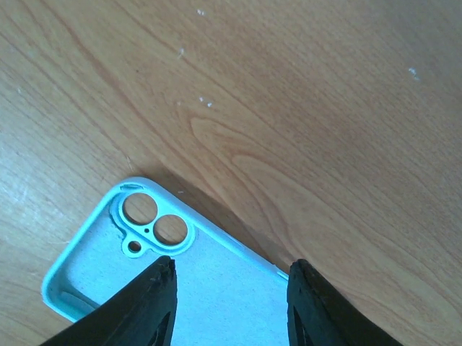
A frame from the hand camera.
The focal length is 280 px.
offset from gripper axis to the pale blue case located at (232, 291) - left by 0.1 centimeters / down by 4.9 centimeters
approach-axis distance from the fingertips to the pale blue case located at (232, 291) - 3.0 centimeters
